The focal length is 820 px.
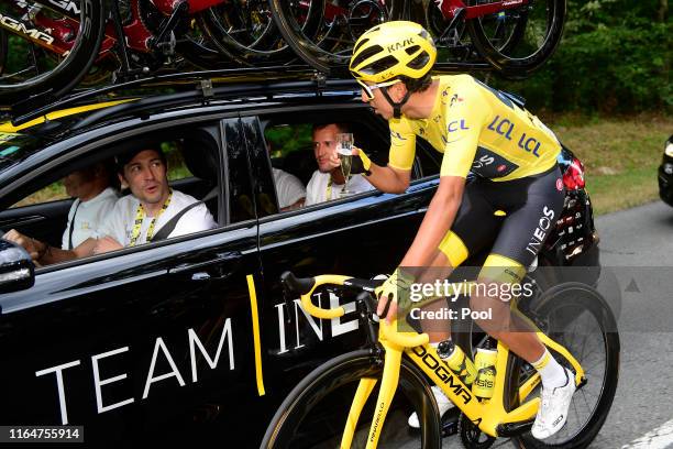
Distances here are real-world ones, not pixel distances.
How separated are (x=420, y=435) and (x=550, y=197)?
117 cm

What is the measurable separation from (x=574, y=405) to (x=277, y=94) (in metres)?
2.09

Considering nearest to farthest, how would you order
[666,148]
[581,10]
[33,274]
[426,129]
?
[33,274], [426,129], [666,148], [581,10]

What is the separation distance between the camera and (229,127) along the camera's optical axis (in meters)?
3.56

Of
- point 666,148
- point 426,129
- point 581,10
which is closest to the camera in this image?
point 426,129

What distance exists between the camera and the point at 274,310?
3.42m

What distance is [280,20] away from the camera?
174 inches

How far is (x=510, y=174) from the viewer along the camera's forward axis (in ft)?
11.8

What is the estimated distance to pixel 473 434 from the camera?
367cm

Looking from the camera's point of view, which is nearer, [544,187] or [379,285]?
[379,285]

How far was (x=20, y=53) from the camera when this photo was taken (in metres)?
11.1

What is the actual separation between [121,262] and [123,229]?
0.78m

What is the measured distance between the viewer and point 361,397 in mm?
3047

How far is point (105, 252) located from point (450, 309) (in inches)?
60.0

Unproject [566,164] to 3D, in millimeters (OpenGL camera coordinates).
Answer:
(1280, 333, -4578)

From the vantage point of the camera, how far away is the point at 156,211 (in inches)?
151

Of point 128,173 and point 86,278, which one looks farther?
point 128,173

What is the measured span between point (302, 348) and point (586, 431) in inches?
61.0

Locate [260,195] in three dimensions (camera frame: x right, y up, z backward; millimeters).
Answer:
(-331, 126, -3574)

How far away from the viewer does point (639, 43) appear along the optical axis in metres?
18.7

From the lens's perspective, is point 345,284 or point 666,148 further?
point 666,148

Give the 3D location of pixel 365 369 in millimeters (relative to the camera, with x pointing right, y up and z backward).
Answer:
(107, -532, -3029)

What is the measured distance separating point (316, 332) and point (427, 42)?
4.34 feet
